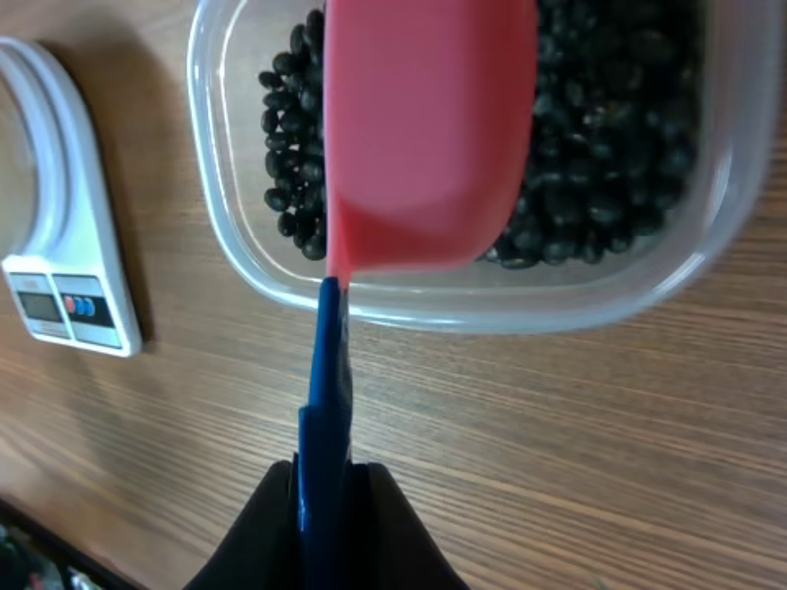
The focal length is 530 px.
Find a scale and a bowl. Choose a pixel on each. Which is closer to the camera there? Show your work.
Scale: at (66, 281), depth ~ 38.2 cm
Bowl: at (477, 300), depth ~ 15.0 cm
Compare the depths: 15.0 < 38.2
Closer to the camera: bowl
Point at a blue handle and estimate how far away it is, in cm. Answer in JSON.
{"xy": [325, 417], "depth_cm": 7.9}
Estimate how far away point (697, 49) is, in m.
0.13
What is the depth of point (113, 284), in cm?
35.3
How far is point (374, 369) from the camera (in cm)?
26.6
